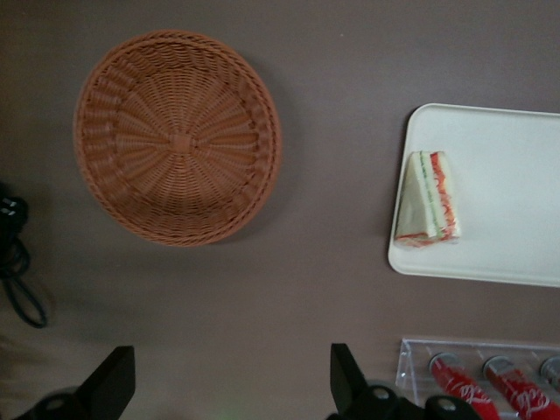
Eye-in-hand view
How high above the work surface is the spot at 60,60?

0.000 metres

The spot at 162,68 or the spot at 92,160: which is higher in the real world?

The spot at 92,160

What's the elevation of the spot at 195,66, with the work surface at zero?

0.021 metres

